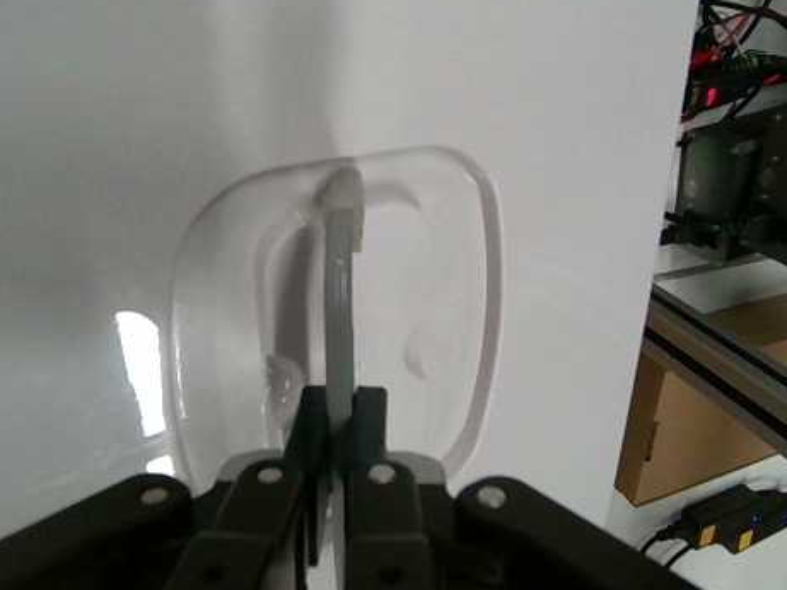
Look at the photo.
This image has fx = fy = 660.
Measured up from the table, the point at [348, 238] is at 3.0 cm.
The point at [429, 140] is 0.0 cm above the table.
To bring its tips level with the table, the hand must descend 4.0 cm.
